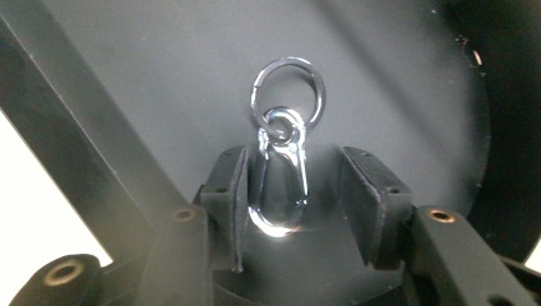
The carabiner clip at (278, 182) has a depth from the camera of 114 millimetres.
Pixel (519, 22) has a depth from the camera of 93 millimetres.
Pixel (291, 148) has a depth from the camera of 114 millimetres.
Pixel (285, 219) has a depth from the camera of 114 millimetres.
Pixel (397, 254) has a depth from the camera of 72 millimetres.
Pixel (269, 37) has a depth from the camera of 113 millimetres.
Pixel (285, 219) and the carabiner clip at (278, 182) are 15 millimetres apart.
